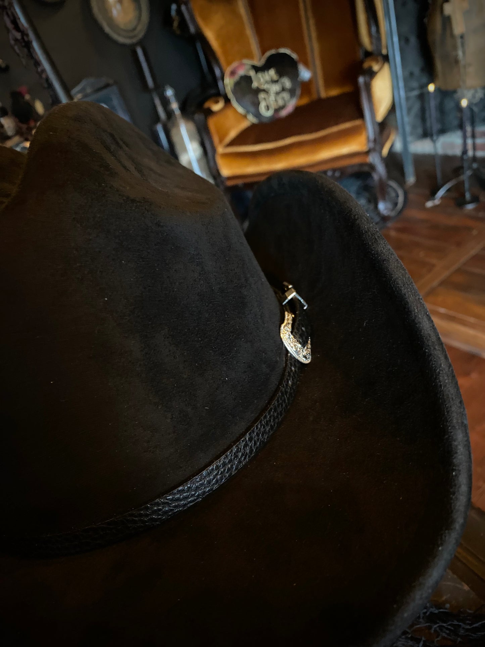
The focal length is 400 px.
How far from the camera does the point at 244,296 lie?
494mm

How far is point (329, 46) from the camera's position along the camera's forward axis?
230 centimetres

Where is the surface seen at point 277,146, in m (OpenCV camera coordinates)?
(0.18, -0.94, 2.15)

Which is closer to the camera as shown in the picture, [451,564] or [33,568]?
[33,568]

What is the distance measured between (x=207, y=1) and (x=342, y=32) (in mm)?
794

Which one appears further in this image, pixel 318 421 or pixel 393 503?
pixel 318 421

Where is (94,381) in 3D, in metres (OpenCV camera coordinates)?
(-0.14, 0.06, 0.39)

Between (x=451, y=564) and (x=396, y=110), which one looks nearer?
(x=451, y=564)

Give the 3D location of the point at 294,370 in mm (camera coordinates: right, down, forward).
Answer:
(71, 63, 547)

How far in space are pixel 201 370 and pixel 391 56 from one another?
243cm

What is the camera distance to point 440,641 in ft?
2.41

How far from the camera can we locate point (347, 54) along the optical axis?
7.47 ft

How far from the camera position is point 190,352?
0.43 metres

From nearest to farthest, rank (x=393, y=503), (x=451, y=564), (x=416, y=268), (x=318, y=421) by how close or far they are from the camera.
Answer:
(x=393, y=503), (x=318, y=421), (x=451, y=564), (x=416, y=268)

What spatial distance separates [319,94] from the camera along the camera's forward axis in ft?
8.05

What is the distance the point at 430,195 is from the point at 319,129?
2.50ft

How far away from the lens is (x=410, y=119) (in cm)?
284

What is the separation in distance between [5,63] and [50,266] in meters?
2.32

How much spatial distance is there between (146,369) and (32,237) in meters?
0.16

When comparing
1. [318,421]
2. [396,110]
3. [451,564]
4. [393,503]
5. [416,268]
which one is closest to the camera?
[393,503]

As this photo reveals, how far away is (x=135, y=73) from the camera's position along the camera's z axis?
8.96ft

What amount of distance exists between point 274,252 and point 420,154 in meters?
2.69

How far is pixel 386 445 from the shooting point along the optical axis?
0.44m
